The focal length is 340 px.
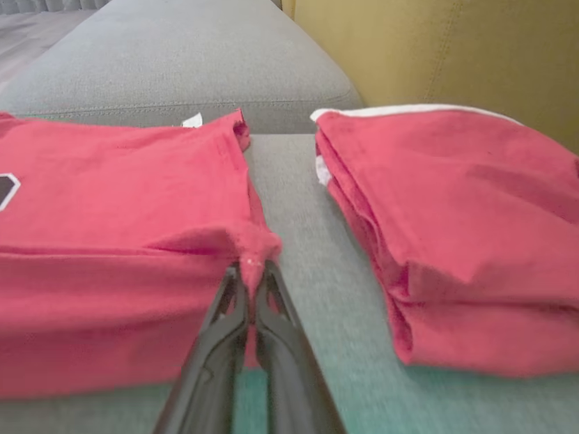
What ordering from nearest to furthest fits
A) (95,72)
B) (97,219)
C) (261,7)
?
(97,219) < (95,72) < (261,7)

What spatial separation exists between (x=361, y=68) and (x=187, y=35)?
1.002 feet

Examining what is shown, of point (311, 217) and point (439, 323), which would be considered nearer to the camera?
point (439, 323)

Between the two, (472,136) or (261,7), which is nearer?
(472,136)

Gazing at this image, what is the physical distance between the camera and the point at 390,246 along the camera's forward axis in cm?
14.2

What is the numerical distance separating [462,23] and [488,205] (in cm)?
33.8

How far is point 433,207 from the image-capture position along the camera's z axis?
158mm

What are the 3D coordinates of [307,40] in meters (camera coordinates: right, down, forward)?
(0.032, -0.337, 0.688)

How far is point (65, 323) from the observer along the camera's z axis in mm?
108

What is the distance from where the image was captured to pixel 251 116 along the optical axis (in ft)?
1.55

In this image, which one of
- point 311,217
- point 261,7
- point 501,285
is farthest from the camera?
point 261,7

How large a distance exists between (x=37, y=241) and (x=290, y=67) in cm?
46.6

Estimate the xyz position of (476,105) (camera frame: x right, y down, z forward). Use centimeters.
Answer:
(22.7, -13.6, 45.7)

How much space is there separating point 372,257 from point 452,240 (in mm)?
37

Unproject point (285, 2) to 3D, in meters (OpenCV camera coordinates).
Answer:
(-0.021, -0.865, 1.450)

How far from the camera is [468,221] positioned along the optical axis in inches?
6.00

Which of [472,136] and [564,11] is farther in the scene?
[564,11]

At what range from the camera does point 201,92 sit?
464mm

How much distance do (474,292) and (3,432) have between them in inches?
6.81

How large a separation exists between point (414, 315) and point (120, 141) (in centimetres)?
21.8

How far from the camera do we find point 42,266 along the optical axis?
0.391 feet

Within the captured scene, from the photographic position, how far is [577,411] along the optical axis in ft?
0.42

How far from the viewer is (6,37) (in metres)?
2.12
